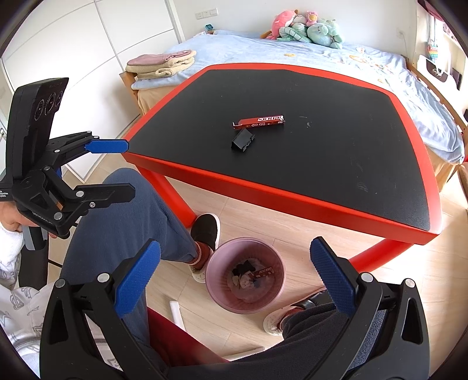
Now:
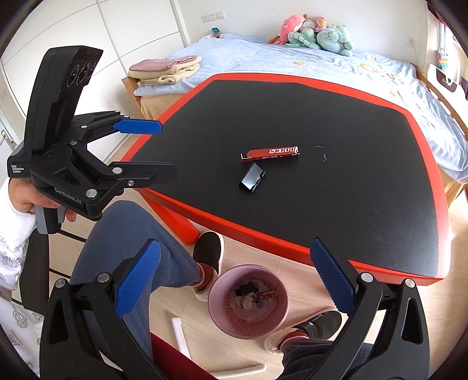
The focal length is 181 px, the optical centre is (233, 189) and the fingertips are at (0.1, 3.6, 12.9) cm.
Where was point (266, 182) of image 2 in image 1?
[256, 143]
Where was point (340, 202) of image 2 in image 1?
[323, 158]
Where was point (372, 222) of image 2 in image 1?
[356, 174]
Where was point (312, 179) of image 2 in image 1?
[297, 140]
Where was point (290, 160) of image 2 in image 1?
[277, 127]
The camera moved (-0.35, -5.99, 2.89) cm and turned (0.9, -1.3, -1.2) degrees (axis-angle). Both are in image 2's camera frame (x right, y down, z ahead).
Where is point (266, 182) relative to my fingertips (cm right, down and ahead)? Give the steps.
In image 1: (256, 143)
Lens distortion: small
Without the rotation = (256, 143) rotated by (-0.9, 1.3, 1.2) degrees = (261, 146)
Parallax in y = 146 - 182 = -36 px
Pixels from centre = 146 - 189 = -43 px
Depth = (focal length × move down - pixels from centre × move ahead) / parallax = (181 × (-5.99) - (-43) × 2.89) / (-36) = (-1084.19 - (-124.27)) / (-36) = -959.92 / (-36) = 26.7 cm
Right of the camera = (x - centre x) × depth / focal length = (266 - 233) × 26.7 / 181 = 4.9 cm
Down from the camera = (y - centre y) × depth / focal length = (182 - 189) × 26.7 / 181 = -1.0 cm
From the fingertips = (right, down, depth) - fingertips = (4.9, -1.0, 26.7) - (0.1, 3.6, 12.9) = (4.8, -4.6, 13.8) cm
Between the fingers? no
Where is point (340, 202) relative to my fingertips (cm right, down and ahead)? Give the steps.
In image 1: (323, 158)
Lens distortion: too large to triangulate
Depth ≈ 22.1 cm
Right of the camera ≈ 14.9 cm
Down from the camera ≈ 1.8 cm
From the fingertips = (right, down, depth) - fingertips = (14.9, 1.8, 22.1) - (0.1, 3.6, 12.9) = (14.8, -1.8, 9.2) cm
Between the fingers? no
